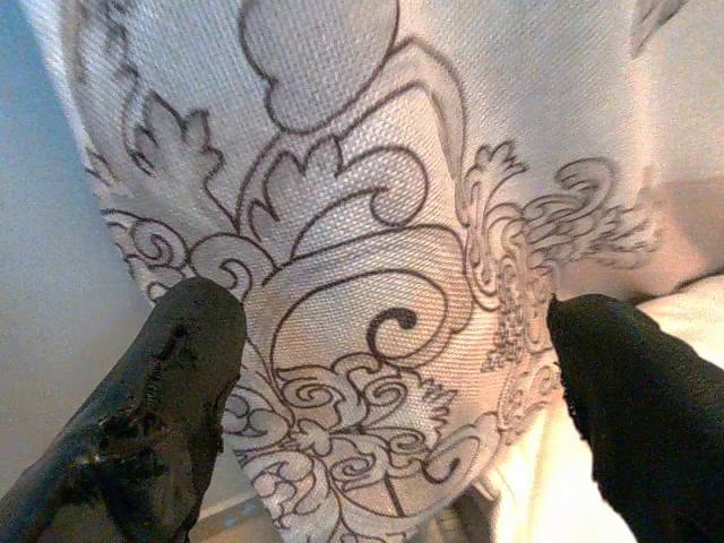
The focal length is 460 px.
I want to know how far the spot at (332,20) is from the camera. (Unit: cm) 9.6
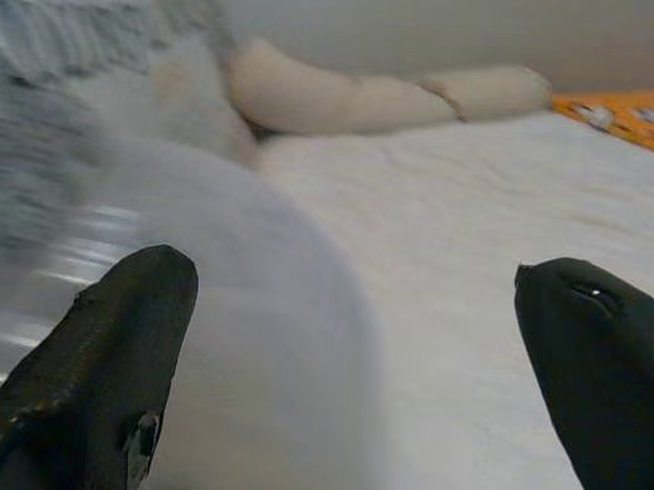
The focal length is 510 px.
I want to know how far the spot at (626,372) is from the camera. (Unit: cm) 7.0
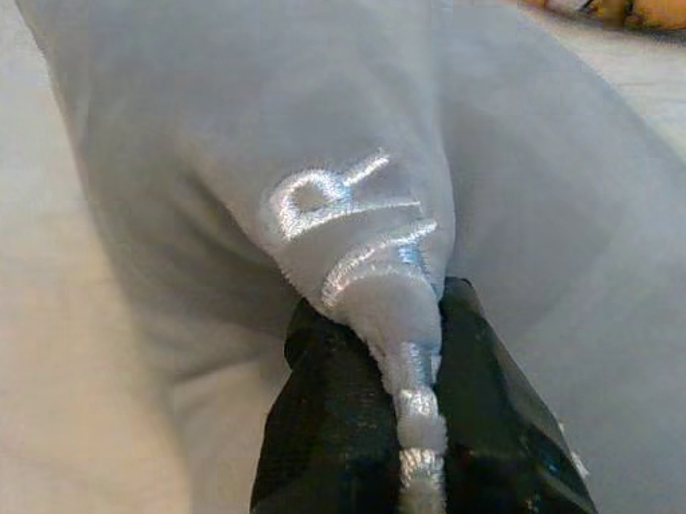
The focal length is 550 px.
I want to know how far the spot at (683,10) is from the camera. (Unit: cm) 52.0
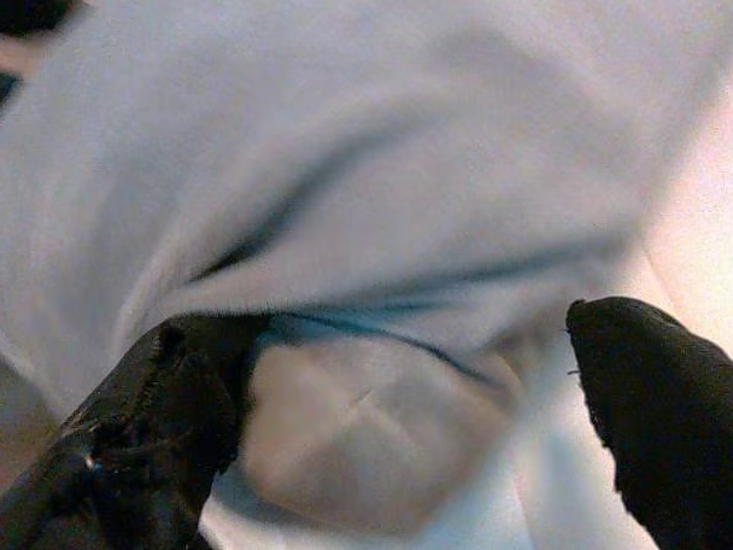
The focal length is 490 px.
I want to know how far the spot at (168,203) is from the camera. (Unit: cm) 10.0
